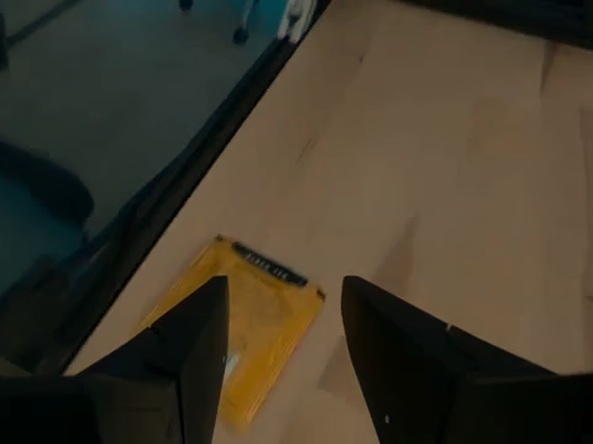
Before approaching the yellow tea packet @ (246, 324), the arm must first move 1.4 centimetres left and 5.0 centimetres down.
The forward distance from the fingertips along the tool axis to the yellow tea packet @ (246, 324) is 5.7 centimetres.
